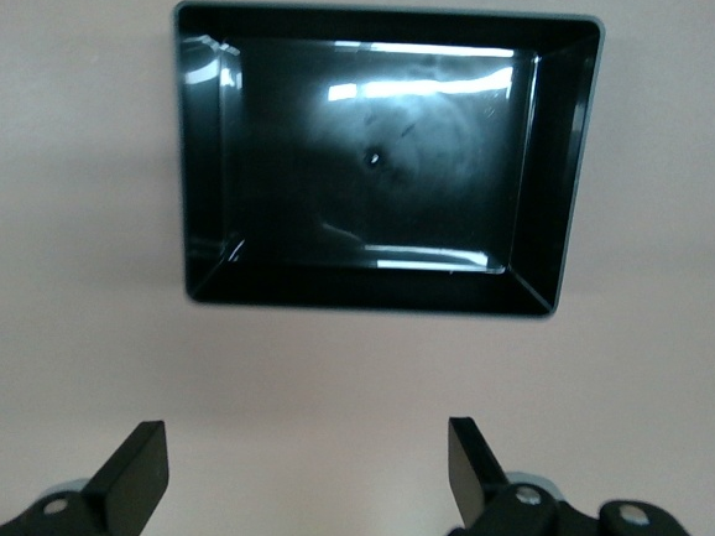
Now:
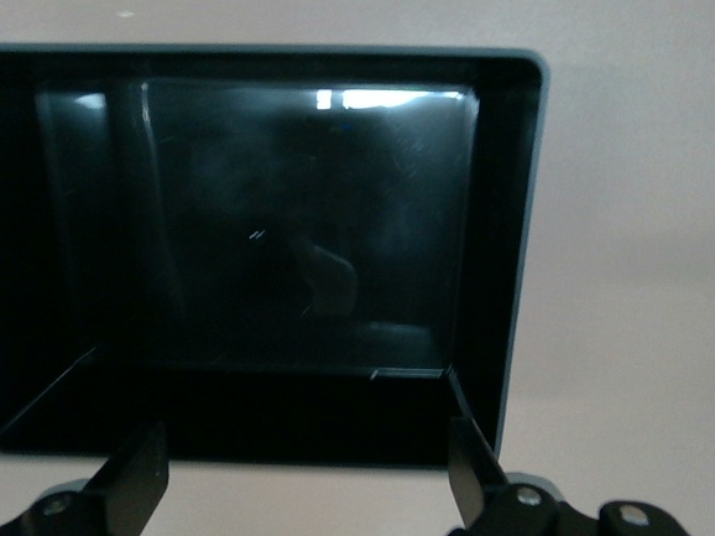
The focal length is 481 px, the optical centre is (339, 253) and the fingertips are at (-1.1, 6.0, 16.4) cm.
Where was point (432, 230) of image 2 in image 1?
[501, 159]
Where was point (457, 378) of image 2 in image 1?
[517, 270]
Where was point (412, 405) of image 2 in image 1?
[486, 286]
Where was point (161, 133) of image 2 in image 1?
[307, 79]
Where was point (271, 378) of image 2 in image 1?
[374, 271]
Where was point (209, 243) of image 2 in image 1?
[335, 164]
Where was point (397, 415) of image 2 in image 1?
[476, 291]
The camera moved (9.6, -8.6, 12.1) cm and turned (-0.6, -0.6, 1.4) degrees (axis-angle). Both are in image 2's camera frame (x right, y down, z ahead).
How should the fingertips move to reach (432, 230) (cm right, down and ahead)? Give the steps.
Match in image 1: (501, 159)
Lens distortion: small
Without the rotation = (501, 159) rotated by (0.6, 0.6, -1.4) degrees = (505, 149)
Disparity in y = 149 - 230 = -81 px
Pixels from centre = 149 - 253 = -104 px
Depth = (focal length × move down - pixels from centre × move ahead) / disparity = (481 × (-8.6) - (-104) × 12.1) / (-81) = (-4136.6 - (-1258.4)) / (-81) = -2878.2 / (-81) = 35.5 cm
Right of the camera = (x - centre x) × depth / focal length = (432 - 339) × 35.5 / 481 = 6.9 cm
Down from the camera = (y - centre y) × depth / focal length = (230 - 253) × 35.5 / 481 = -1.7 cm
Offset = (right, down, depth) - fingertips = (6.9, -1.7, 35.5) - (-1.1, 6.0, 16.4) = (8.0, -7.7, 19.1) cm
Between the fingers? no
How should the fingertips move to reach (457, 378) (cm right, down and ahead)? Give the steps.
Match in image 1: (517, 270)
Lens distortion: small
Without the rotation = (517, 270) rotated by (0.6, 0.6, -1.4) degrees = (523, 261)
Disparity in y = 261 - 378 = -117 px
Pixels from centre = 261 - 253 = 8 px
Depth = (focal length × move down - pixels from centre × move ahead) / disparity = (481 × (-8.6) - 8 × 12.1) / (-117) = (-4136.6 - 96.8) / (-117) = -4233.4 / (-117) = 36.2 cm
Right of the camera = (x - centre x) × depth / focal length = (457 - 339) × 36.2 / 481 = 8.9 cm
Down from the camera = (y - centre y) × depth / focal length = (378 - 253) × 36.2 / 481 = 9.4 cm
Offset = (right, down, depth) - fingertips = (8.9, 9.4, 36.2) - (-1.1, 6.0, 16.4) = (10.0, 3.4, 19.8) cm
Between the fingers? no
